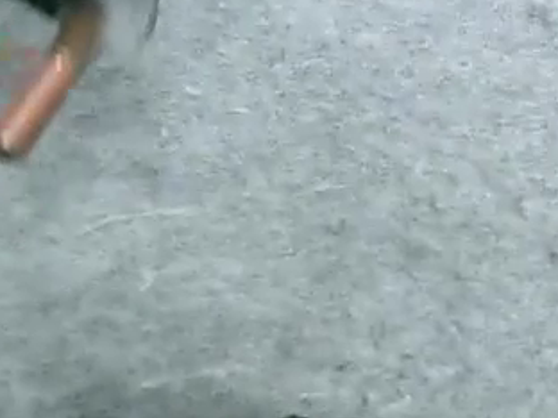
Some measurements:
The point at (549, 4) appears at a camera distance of 14 in.
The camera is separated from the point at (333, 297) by 9 in.
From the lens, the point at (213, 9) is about 14 in away.
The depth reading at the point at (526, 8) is 14 in.
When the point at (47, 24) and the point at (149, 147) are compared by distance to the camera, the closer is the point at (149, 147).
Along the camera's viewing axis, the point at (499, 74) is 13 in out.
